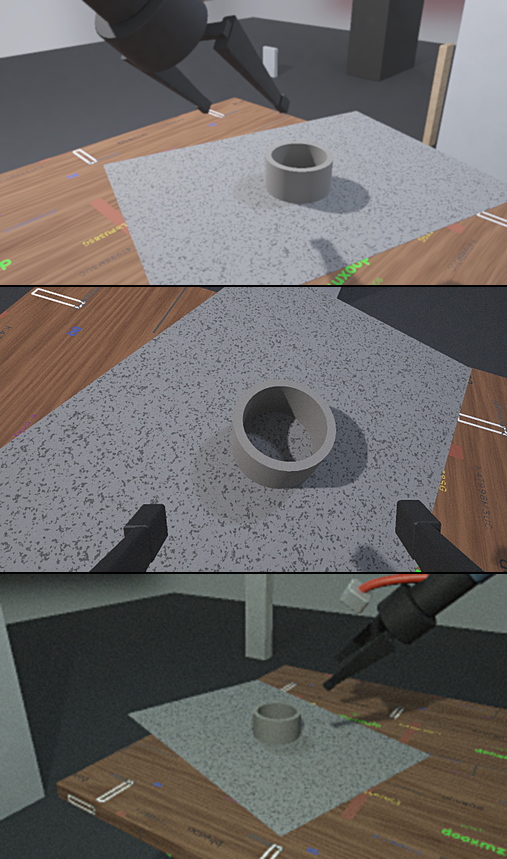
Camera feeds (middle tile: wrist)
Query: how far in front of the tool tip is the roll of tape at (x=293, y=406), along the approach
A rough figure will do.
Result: approx. 7 inches
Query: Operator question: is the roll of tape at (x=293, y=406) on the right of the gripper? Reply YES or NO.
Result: YES
